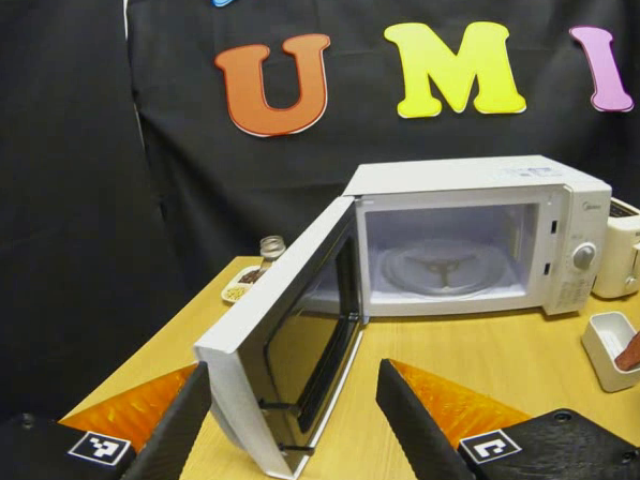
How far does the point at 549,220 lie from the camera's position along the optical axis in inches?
15.96

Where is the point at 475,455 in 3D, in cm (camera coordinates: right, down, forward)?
(4.2, 6.6, 6.7)

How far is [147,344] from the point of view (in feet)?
1.61

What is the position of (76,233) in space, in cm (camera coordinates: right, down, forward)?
(-58.3, -0.9, 67.4)

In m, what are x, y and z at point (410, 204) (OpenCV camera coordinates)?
(0.118, -0.052, 0.433)

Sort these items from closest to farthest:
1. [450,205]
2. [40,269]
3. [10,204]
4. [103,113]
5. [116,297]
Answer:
[450,205] < [10,204] < [40,269] < [103,113] < [116,297]

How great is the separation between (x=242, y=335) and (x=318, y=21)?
0.84 m

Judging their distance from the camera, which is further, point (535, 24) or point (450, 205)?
point (535, 24)

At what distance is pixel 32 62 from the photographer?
0.49 meters

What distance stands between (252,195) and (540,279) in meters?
0.68

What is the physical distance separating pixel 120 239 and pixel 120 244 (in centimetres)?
1.6

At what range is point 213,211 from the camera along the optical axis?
2.921ft

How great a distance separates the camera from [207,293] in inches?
26.17

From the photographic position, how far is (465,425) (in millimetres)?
88

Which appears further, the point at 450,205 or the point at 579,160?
the point at 579,160

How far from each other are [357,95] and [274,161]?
10.83 inches

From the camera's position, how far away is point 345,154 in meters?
0.80

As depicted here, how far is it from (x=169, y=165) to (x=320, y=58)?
0.51 metres

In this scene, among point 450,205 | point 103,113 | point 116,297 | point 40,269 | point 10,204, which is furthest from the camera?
point 116,297

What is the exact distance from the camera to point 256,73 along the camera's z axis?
2.462 ft

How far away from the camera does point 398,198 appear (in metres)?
0.43

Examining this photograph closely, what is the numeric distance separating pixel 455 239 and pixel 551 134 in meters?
0.43
